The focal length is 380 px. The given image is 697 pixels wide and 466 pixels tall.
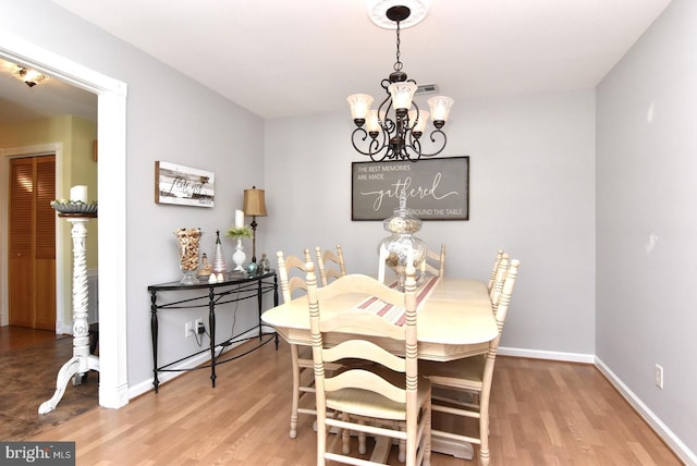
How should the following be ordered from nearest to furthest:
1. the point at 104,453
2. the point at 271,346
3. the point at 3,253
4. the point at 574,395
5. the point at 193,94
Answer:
1. the point at 104,453
2. the point at 574,395
3. the point at 193,94
4. the point at 271,346
5. the point at 3,253

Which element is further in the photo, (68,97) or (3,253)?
(3,253)

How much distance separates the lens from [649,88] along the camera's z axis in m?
2.29

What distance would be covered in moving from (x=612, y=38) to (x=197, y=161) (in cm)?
312

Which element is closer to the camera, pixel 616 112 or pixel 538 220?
pixel 616 112

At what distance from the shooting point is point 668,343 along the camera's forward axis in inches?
82.1

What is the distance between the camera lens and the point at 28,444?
6.53 ft

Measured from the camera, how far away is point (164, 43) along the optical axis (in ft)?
8.23

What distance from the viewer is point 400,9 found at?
201 cm

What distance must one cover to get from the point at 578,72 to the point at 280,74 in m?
2.34

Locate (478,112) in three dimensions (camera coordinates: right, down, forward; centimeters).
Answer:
(121, -112, 352)

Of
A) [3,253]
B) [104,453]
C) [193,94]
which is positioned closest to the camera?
[104,453]

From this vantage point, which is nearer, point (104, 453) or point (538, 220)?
point (104, 453)

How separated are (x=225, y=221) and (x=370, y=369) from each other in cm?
216

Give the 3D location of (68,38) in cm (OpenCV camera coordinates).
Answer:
(-158, -110, 212)

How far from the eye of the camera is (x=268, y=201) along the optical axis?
4.21 meters

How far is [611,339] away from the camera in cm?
290

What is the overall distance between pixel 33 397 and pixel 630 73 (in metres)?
4.61

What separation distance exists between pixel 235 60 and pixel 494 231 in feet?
8.58

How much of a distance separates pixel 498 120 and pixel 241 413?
10.5 feet

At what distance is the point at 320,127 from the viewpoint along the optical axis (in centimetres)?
400

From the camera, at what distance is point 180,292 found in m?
2.97

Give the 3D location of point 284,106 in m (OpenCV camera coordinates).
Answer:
(-0.64, -1.27, 3.79)
